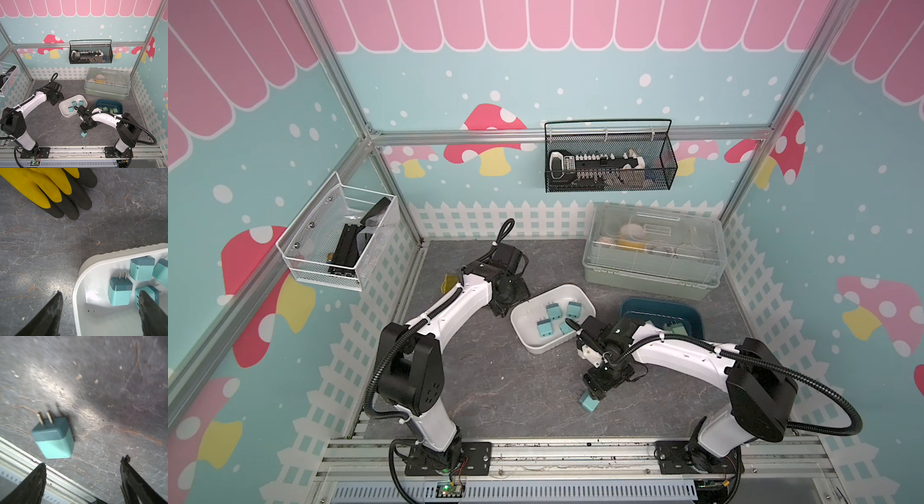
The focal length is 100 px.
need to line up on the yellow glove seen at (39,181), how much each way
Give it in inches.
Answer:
I'd say 3.2 inches left and 3.7 inches up.
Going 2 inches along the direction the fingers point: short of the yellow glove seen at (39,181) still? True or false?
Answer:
True.
